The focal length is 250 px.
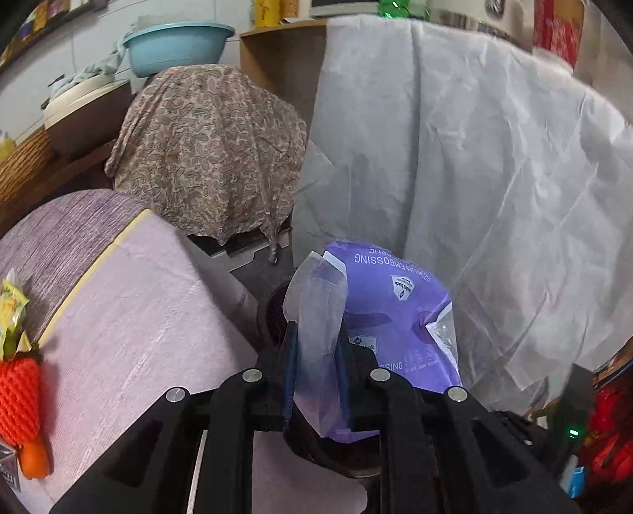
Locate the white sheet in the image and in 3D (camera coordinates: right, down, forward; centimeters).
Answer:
(481,171), at (20.6, -10.8, 25.4)

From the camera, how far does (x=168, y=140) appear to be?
0.497 m

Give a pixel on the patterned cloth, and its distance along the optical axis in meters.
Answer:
(209, 151), 0.575 meters

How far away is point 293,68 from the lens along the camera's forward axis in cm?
81.4

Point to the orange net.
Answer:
(10, 394)

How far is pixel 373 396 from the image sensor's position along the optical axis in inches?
2.72

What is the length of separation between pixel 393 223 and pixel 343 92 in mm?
268

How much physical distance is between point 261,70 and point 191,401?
117.3 centimetres

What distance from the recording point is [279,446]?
11.5 cm

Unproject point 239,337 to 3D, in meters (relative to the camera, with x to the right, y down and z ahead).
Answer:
(-0.051, 0.053, 0.156)

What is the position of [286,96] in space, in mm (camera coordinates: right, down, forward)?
(-128, -696, 932)

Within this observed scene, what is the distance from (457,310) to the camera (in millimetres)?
340

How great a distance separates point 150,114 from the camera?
43.1 cm

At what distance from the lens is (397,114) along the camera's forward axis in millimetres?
342

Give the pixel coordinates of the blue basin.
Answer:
(177, 44)

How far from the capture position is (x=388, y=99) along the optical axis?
34.1 cm

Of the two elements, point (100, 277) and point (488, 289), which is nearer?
point (100, 277)

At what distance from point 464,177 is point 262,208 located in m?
0.654

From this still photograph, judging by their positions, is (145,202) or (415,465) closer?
(415,465)

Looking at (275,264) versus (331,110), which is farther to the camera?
(275,264)

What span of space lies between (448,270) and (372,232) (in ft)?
0.652

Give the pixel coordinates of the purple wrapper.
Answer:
(394, 315)
